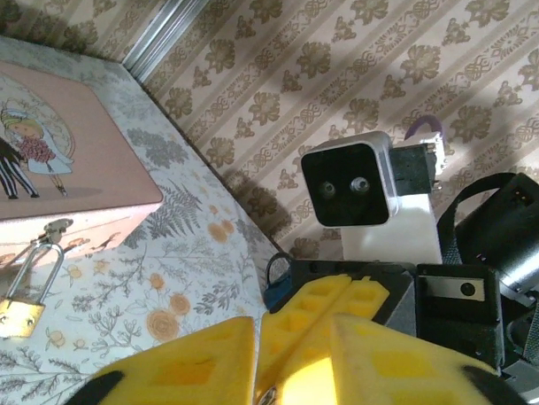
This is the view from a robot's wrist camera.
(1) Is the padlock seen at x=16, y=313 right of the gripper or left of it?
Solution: Left, I think.
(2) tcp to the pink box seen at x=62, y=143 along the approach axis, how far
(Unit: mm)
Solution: Around 234 millimetres to go.
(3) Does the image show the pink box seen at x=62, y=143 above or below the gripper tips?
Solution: In the image, the pink box seen at x=62, y=143 is above the gripper tips.
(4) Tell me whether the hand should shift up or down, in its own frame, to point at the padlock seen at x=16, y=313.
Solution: It's down.
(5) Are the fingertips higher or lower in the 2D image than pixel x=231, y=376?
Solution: The fingertips are higher in the 2D image.
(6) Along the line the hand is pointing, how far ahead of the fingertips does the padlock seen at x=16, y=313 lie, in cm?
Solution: It's 12.6 centimetres.
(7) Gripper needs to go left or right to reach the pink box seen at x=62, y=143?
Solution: Hmm, left.
